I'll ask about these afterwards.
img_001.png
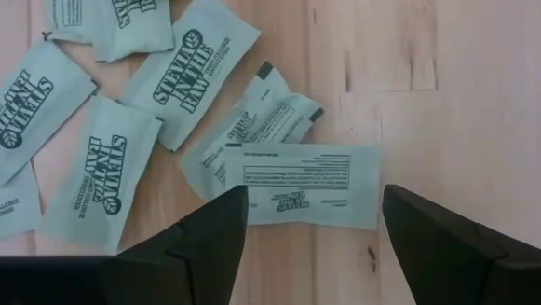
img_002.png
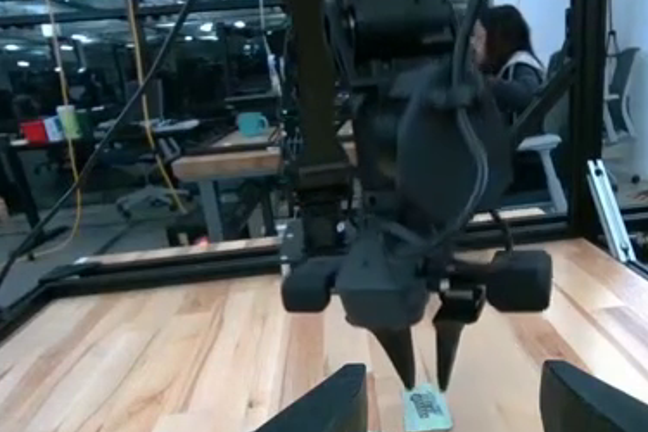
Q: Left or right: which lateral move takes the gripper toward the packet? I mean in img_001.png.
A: Left
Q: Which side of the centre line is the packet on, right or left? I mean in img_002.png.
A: Right
